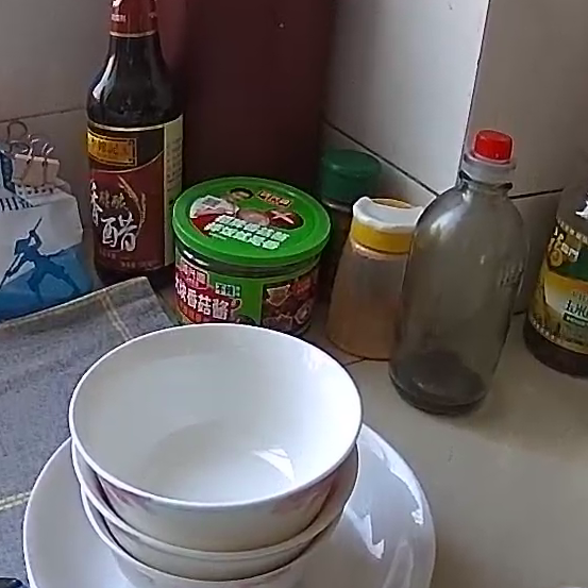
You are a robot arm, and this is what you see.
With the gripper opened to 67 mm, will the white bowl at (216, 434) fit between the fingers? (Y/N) N
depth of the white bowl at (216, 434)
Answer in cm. About 32.9 cm.
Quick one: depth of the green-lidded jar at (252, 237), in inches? Approximately 19.2 in.
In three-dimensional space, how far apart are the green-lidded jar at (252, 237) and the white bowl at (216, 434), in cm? 19.9 cm
